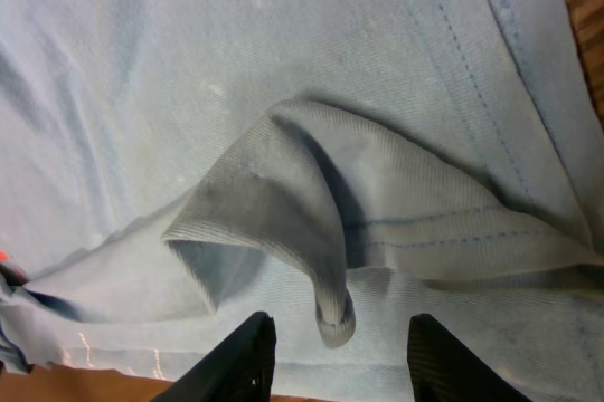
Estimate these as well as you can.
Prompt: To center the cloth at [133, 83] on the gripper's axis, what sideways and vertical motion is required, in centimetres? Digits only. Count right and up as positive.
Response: (-8.3, 5.4)

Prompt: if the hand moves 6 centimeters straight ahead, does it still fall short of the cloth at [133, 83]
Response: yes

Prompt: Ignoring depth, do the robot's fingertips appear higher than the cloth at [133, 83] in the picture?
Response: no

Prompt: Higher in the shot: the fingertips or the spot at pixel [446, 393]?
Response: the fingertips

